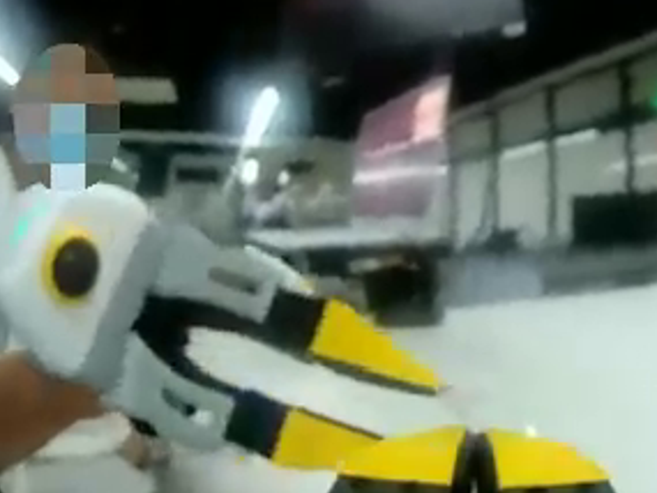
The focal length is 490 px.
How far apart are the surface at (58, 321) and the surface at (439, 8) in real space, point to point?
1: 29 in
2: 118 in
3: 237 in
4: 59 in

1

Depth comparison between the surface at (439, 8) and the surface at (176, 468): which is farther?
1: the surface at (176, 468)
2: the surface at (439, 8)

2

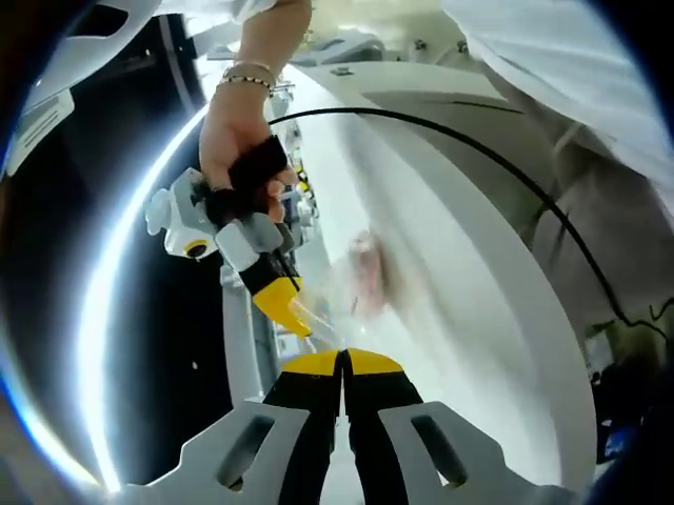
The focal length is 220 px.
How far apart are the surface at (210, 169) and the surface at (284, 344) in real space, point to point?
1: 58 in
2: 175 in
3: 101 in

3

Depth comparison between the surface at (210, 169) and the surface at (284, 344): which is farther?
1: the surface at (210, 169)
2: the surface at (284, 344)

2

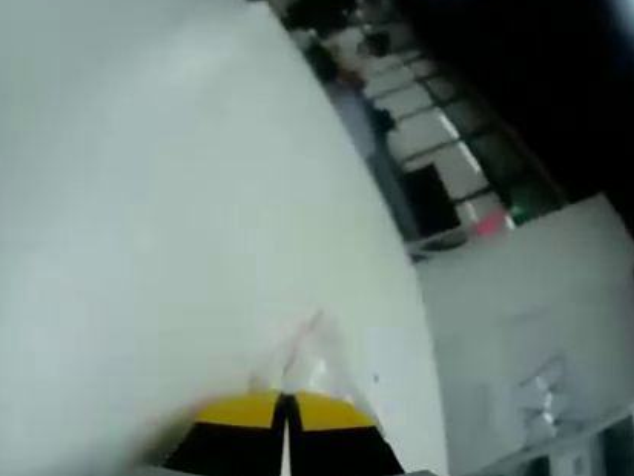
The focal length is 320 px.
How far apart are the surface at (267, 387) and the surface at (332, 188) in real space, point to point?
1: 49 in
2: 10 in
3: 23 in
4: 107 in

2

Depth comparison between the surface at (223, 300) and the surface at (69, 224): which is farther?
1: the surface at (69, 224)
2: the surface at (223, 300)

2

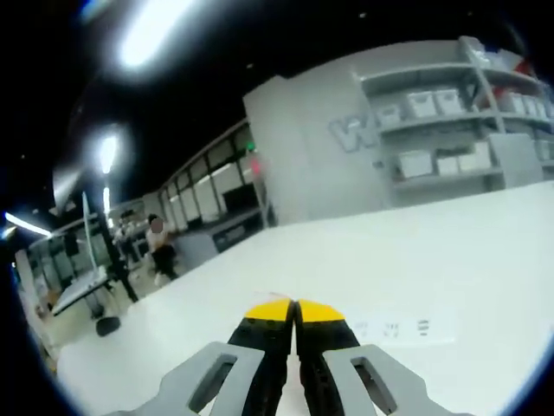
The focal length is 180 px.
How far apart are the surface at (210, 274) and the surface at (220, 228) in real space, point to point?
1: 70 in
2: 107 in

1

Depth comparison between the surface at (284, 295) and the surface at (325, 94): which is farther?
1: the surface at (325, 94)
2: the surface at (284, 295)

1

